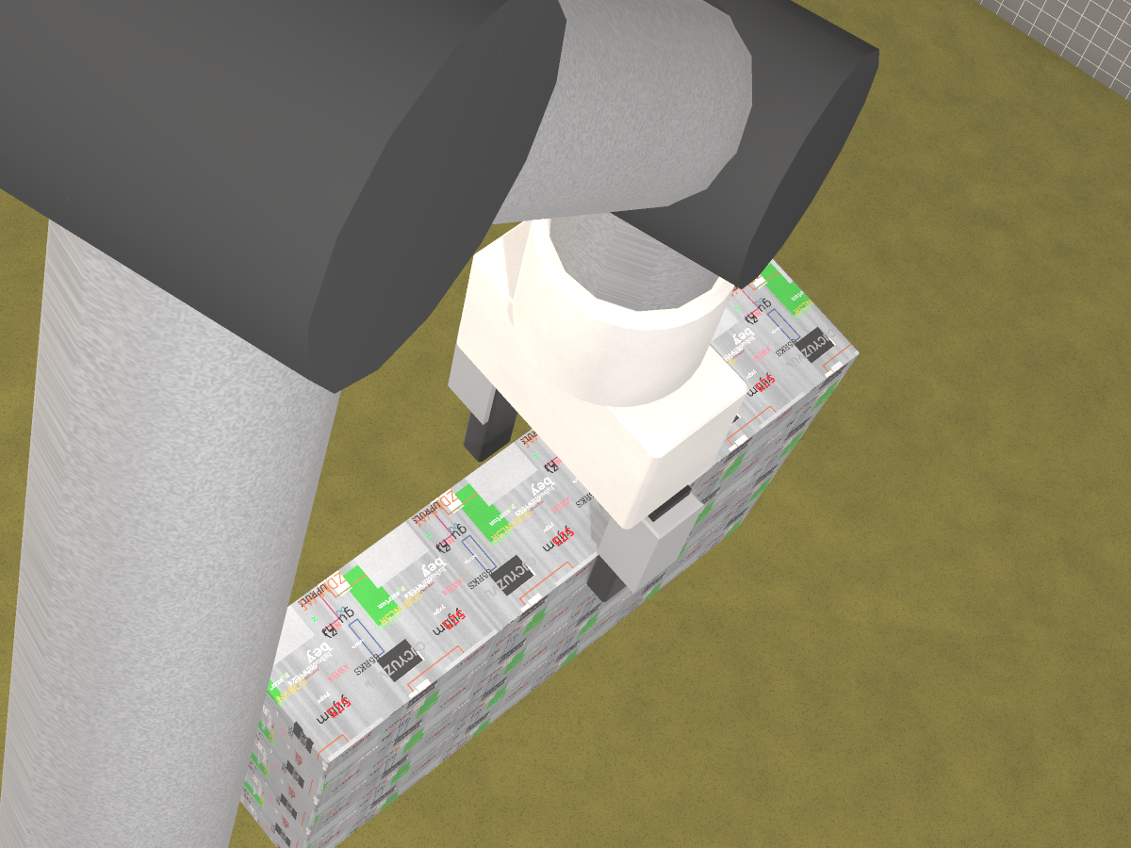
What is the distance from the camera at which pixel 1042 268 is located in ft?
9.41

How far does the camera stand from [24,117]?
313mm

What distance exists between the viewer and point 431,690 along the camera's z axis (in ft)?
2.53

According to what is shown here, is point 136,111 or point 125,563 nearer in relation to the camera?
point 136,111

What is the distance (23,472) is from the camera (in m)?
2.26

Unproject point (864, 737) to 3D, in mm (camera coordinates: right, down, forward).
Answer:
(333, 348, 2290)

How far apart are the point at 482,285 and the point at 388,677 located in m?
0.16

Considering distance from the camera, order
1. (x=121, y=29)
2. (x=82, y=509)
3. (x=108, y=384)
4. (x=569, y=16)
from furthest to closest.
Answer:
(x=569, y=16) → (x=82, y=509) → (x=108, y=384) → (x=121, y=29)

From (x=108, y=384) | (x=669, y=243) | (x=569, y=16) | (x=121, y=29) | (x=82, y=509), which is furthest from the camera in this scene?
(x=669, y=243)

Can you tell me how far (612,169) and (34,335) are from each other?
2034mm

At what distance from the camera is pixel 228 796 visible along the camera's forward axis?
476mm

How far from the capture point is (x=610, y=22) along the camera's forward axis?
434 millimetres

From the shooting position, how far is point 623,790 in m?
2.17

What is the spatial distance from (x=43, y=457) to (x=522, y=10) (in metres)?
0.14

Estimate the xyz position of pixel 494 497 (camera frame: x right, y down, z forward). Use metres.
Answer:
(-0.027, 0.028, 0.793)

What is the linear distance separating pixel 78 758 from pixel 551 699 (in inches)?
70.89

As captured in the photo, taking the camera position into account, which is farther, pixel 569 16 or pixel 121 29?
pixel 569 16

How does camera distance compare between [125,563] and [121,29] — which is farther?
[125,563]

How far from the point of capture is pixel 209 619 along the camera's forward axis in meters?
0.41

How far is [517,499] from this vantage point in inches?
31.27

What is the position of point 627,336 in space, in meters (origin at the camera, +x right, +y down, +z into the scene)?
(0.019, -0.026, 0.623)

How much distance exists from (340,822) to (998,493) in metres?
1.81

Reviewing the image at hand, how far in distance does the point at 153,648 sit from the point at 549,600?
1.299ft
